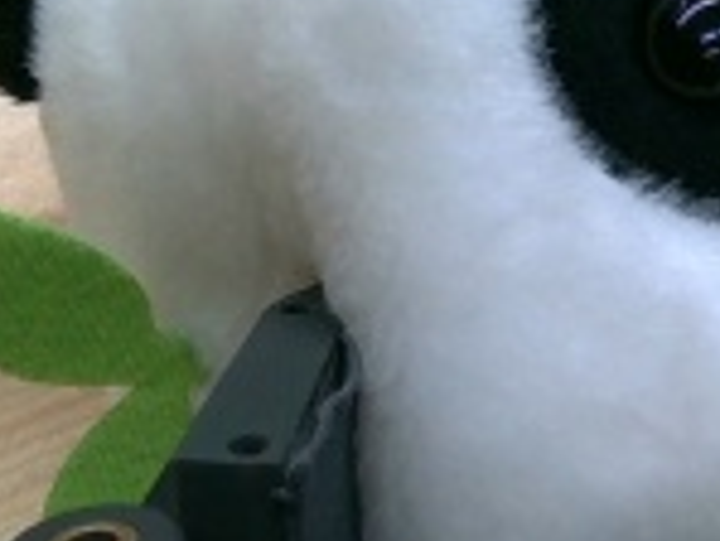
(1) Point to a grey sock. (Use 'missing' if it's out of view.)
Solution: missing
(2) Where in the image do you see a green felt leaf, and how far from the camera (in metres)? (Use 'missing' if it's out of view.)
Solution: 12,287, 0.138 m
(3) Give the depth of the spot at pixel 572,388 relative to the camera.
Solution: 0.091 m
(4) Along the viewing direction, how far away is the spot at pixel 625,210?
Solution: 0.090 m
